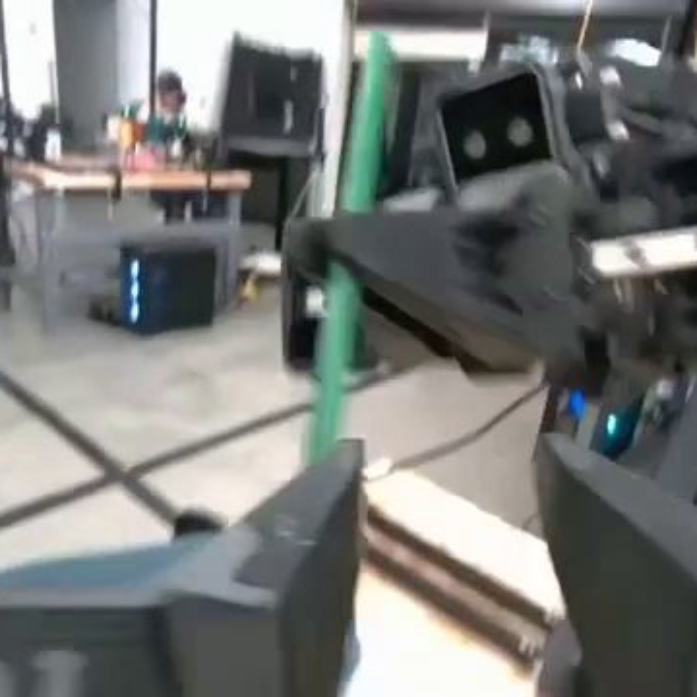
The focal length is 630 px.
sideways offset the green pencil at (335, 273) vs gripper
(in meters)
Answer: left by 0.024
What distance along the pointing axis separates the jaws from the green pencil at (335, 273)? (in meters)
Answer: 0.060
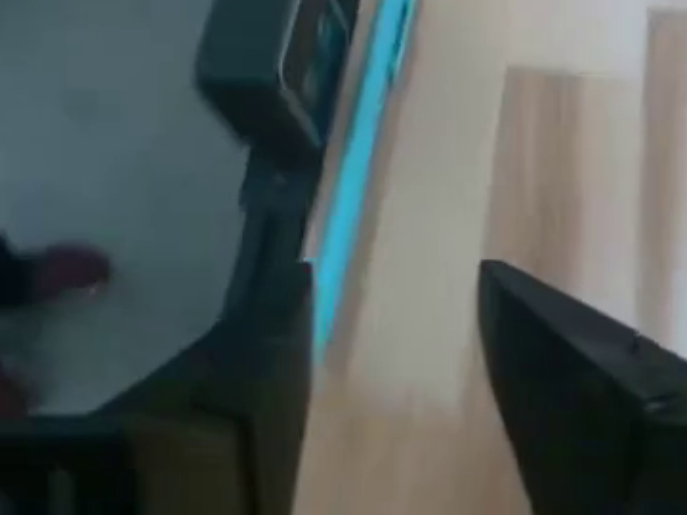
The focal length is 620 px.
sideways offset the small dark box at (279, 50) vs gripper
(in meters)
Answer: left by 0.025
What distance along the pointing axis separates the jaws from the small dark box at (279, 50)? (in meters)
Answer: 0.065
